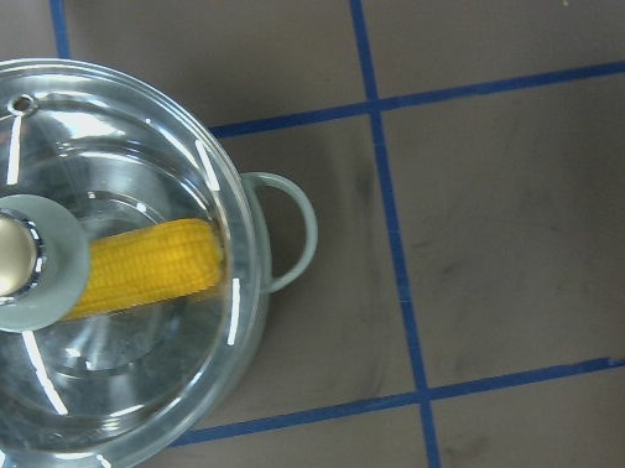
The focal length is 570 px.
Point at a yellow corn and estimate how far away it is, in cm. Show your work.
Location: (166, 260)
Edges: (132, 232), (147, 302)
Span in pixels = √((147 - 132)² + (302 - 232)²) = 72 px
Physical span ≈ 4.6 cm
Depth = focal length · physical span / span in pixels = 570 · 4.6 / 72 = 36.4 cm
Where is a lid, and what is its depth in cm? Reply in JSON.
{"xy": [64, 403], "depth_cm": 39.1}
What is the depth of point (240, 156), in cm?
46.1
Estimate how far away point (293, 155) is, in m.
0.462
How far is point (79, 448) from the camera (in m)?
0.333
